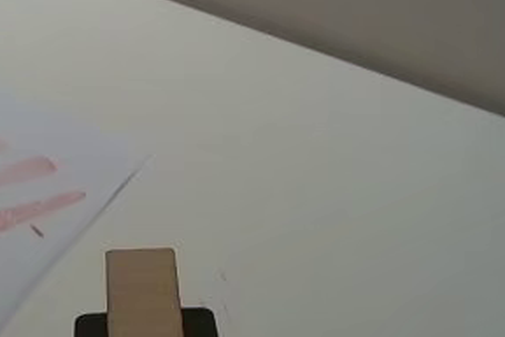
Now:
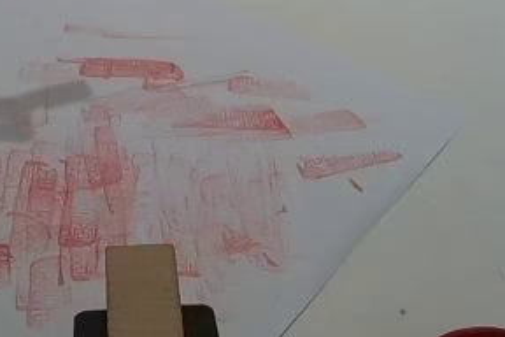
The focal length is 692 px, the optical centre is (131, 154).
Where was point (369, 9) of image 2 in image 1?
[77, 52]
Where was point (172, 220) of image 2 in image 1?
out of view
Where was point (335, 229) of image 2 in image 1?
[13, 277]
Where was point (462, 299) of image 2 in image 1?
hidden
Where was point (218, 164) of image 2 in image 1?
out of view
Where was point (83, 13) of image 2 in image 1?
out of view
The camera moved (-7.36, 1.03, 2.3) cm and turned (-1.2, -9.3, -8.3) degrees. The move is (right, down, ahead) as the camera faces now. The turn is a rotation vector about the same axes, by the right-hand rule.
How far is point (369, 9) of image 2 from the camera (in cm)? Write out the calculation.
Match in image 1: (77, 52)
Lens distortion: small
Without the rotation = (77, 52) rotated by (1.2, 9.3, 8.3) degrees = (206, 38)
Shift in x = 206 − 369 = -163 px
Pixels from centre = 206 − 131 = 75 px
Depth = (focal length × move right − pixels from centre × move ahead) ÷ shift = (692 × (-7.36) − 75 × 2.3) ÷ (-163) = (-5093.12 − 172.5) ÷ (-163) = -5265.62 ÷ (-163) = 32.3 cm
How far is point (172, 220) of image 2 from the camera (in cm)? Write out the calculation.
Match in image 1: out of view, so can't triangulate
Estimated depth ≈ 22.1 cm
